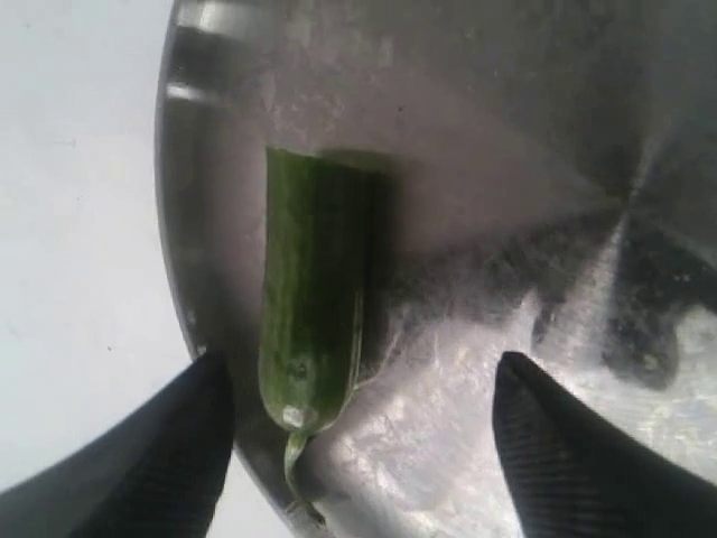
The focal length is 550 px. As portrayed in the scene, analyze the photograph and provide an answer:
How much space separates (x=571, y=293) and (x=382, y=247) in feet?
0.168

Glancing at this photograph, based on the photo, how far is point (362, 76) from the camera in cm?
15.2

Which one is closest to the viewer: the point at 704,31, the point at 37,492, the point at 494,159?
the point at 37,492

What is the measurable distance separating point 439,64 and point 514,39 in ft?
0.063

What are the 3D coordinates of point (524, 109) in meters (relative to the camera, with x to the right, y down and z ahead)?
(0.041, -0.033, 0.135)

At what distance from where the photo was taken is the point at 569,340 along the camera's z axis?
13.9 cm

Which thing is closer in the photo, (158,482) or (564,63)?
(158,482)

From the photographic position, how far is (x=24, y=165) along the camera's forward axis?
234 mm

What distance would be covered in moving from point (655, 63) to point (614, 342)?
6.5cm

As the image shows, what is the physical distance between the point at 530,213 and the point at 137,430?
3.95 inches

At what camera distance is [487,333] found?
14.8 cm

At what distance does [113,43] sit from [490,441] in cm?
18.3

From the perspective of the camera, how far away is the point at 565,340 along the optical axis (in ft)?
0.456

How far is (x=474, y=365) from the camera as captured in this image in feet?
0.494

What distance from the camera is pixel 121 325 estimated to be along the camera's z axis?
0.217 meters

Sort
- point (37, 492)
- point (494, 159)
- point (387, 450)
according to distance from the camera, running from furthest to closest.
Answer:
point (387, 450) > point (494, 159) > point (37, 492)

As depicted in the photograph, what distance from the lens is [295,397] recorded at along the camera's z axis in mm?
138

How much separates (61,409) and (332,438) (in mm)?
140

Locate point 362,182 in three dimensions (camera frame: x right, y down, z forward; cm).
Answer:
(0.1, -1.6, 14.5)

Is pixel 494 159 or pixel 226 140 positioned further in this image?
pixel 226 140

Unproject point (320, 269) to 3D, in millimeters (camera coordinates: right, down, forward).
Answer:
(-9, 6, 135)

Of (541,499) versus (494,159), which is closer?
(541,499)

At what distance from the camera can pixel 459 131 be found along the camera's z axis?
14.3cm
